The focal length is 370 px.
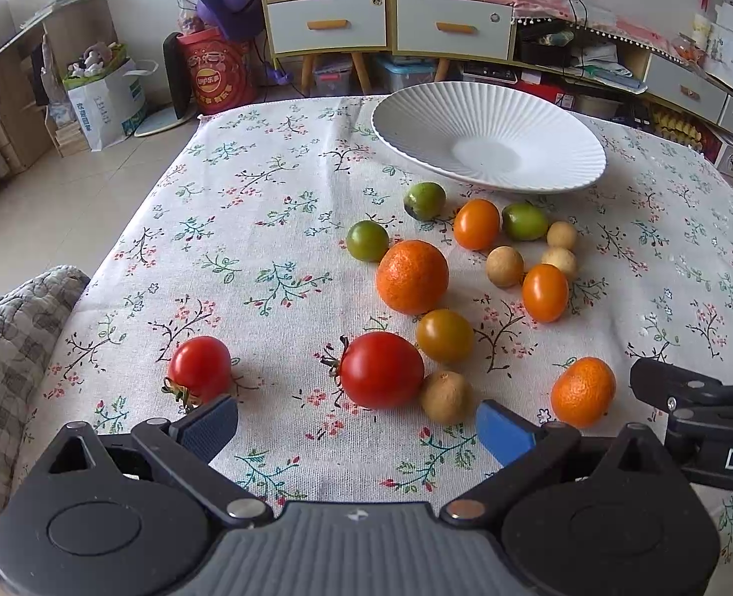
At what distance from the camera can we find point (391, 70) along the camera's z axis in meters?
1.074

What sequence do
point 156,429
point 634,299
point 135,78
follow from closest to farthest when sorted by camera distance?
1. point 156,429
2. point 634,299
3. point 135,78

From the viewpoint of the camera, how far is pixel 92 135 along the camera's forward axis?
43.32 inches

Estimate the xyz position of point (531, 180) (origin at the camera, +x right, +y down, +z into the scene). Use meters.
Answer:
(0.135, -0.097, 0.273)

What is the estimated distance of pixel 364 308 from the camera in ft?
0.738

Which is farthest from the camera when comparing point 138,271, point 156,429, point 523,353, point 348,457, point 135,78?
point 135,78

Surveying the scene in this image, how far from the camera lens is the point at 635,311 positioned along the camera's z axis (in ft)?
0.704

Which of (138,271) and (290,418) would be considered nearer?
(290,418)

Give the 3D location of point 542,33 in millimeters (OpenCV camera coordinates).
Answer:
(552, -831, 850)

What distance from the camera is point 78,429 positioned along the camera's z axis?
74mm

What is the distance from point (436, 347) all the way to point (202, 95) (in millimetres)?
1367

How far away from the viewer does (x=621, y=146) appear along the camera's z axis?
1.192 ft

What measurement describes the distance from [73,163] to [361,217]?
1.604m

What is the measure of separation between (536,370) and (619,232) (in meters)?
0.171

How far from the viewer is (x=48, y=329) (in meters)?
0.211

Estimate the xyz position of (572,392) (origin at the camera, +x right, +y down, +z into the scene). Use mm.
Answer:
(100, 44, 156)

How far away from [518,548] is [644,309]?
0.812 ft

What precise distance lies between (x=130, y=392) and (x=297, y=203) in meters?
0.188

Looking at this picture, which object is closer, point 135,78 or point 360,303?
point 360,303

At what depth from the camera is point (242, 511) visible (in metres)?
0.057

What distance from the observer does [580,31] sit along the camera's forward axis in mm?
830

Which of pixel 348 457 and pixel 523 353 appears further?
pixel 523 353

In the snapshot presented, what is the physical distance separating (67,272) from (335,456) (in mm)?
278
